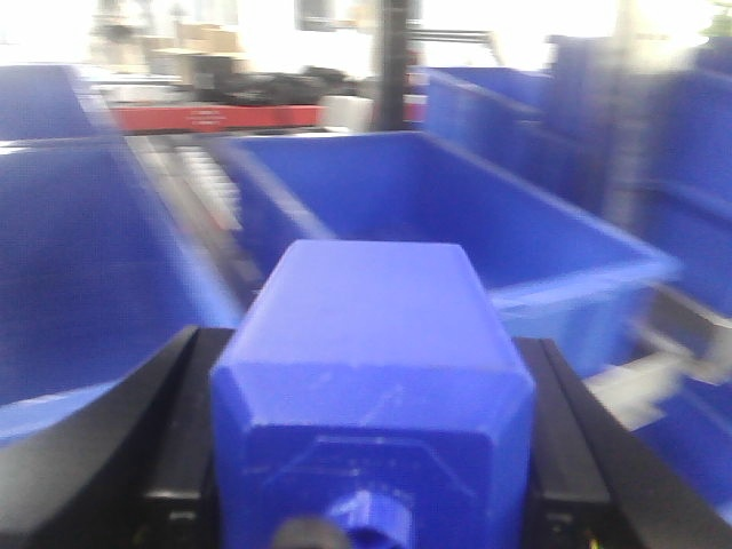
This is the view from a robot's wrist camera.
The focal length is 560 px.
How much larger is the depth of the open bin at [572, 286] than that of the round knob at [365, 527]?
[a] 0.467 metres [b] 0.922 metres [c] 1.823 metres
a
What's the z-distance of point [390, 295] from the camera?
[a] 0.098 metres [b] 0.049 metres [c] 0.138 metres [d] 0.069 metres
a
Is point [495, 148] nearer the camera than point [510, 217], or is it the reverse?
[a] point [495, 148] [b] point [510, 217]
b
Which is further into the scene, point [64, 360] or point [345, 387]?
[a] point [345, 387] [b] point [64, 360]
b
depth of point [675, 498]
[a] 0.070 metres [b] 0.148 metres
a
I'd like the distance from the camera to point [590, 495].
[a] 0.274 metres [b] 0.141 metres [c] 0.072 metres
c
